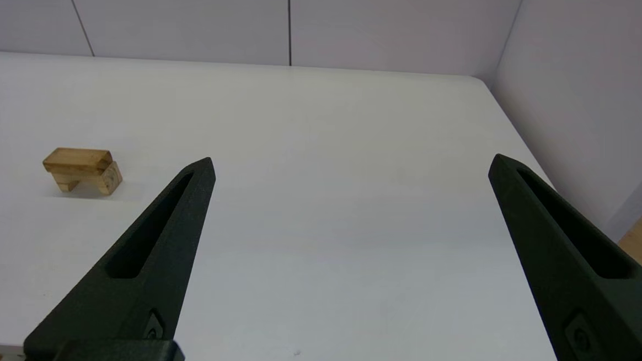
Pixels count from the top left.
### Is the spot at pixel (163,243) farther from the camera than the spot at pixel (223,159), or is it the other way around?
the spot at pixel (223,159)

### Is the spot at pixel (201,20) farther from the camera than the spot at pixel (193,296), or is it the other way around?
the spot at pixel (201,20)

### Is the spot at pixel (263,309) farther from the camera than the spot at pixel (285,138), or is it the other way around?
the spot at pixel (285,138)

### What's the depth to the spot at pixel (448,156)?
46.0 cm

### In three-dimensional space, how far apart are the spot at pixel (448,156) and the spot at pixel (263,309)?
30.4 cm

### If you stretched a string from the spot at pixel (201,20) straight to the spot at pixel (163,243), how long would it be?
66.5 cm

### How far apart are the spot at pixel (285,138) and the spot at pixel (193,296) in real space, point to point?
25.2 cm

